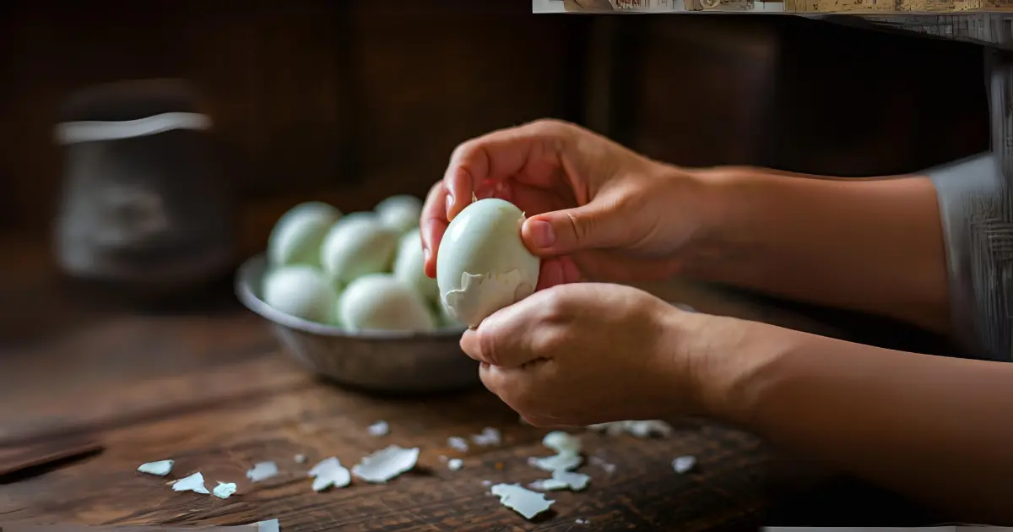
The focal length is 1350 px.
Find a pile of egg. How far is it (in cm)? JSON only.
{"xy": [354, 268], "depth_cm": 77.0}
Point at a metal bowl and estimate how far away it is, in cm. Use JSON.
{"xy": [364, 349], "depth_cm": 69.9}
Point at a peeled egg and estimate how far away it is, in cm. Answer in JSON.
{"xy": [484, 262], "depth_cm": 60.8}
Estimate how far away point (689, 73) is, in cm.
93.9
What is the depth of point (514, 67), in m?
1.013
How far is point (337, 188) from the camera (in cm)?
102.1
